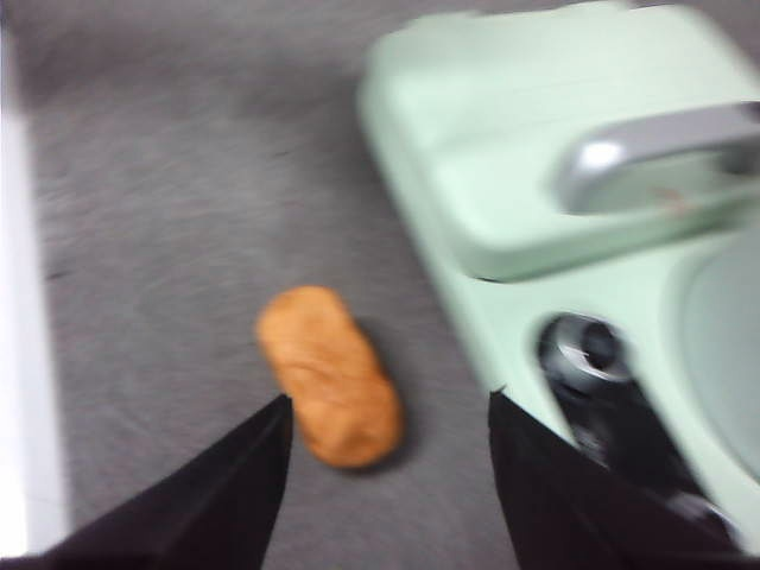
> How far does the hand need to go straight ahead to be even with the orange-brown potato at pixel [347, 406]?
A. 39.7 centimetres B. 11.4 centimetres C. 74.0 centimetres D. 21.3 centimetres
B. 11.4 centimetres
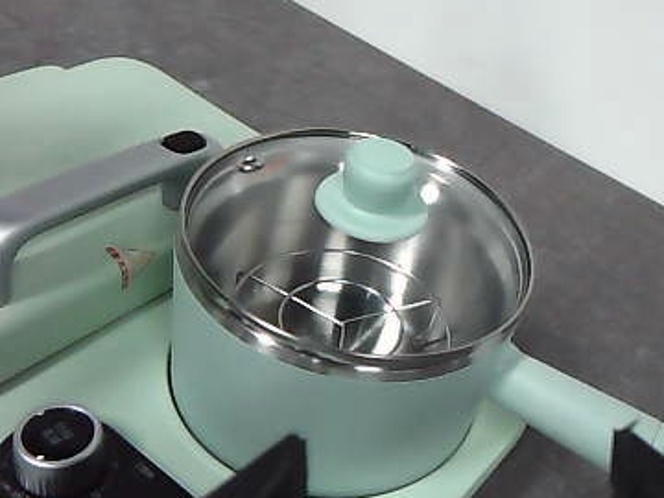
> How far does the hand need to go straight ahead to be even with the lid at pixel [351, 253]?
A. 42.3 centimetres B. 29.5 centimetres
B. 29.5 centimetres
